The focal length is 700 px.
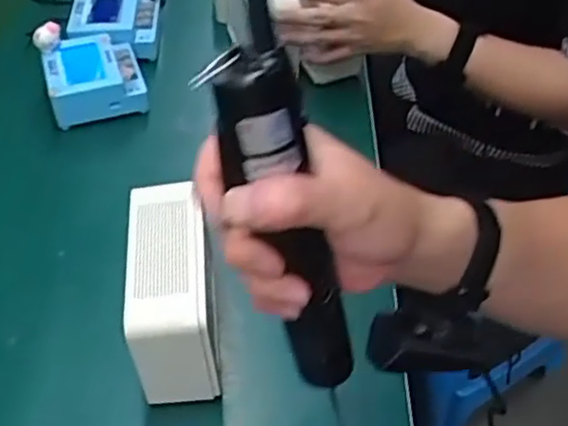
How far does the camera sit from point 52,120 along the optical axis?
0.717 meters

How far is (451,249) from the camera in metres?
0.366

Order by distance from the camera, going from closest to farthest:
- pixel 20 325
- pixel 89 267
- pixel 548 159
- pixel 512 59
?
1. pixel 20 325
2. pixel 89 267
3. pixel 512 59
4. pixel 548 159

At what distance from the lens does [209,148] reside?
0.333 m

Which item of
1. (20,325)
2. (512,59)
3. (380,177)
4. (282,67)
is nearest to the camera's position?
(282,67)

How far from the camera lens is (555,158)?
89.9 cm

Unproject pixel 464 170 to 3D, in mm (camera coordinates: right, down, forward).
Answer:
(231, -54, 893)

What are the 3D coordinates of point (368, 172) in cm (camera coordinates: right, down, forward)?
(4.1, -2.0, 33.9)

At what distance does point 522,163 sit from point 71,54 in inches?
22.18

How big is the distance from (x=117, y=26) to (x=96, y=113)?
12.2 cm

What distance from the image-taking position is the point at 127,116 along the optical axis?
29.44 inches

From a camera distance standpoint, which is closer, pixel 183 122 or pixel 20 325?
pixel 20 325

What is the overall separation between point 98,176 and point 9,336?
0.634 feet

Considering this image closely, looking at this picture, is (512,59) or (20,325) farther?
(512,59)

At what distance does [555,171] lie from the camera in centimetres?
91.0

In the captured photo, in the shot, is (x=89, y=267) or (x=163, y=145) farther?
(x=163, y=145)

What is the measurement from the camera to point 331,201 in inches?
12.07

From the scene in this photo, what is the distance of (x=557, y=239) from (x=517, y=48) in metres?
0.346

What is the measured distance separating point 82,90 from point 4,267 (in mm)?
212

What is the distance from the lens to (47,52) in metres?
0.747

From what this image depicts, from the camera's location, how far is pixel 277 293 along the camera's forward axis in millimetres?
339

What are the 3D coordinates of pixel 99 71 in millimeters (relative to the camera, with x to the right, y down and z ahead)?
(-194, -149, 736)
